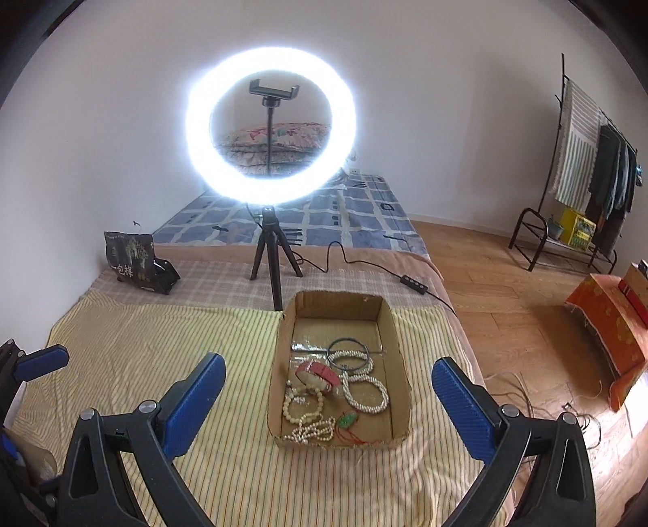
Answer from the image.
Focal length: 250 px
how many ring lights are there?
there's one ring light.
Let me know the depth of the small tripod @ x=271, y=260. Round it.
46cm
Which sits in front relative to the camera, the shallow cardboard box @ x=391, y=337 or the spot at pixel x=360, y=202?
the shallow cardboard box @ x=391, y=337
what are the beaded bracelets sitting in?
they're in the open cardboard box on the bed.
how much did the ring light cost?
can't tell from the photo.
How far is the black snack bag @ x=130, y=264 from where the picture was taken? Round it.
47cm
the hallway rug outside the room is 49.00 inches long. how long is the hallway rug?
49.00 inches
